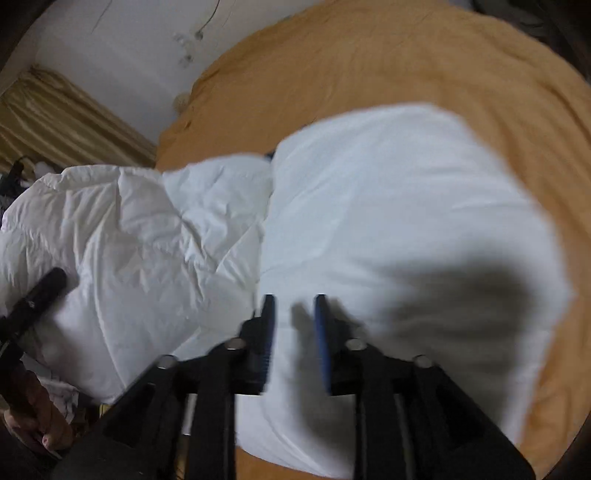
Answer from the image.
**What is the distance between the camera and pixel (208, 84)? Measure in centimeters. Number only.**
101

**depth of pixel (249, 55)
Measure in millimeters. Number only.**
918

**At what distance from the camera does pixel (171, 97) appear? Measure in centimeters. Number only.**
145

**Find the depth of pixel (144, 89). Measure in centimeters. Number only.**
128

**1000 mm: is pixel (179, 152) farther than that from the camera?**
no

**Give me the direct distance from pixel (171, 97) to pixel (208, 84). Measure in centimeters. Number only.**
77

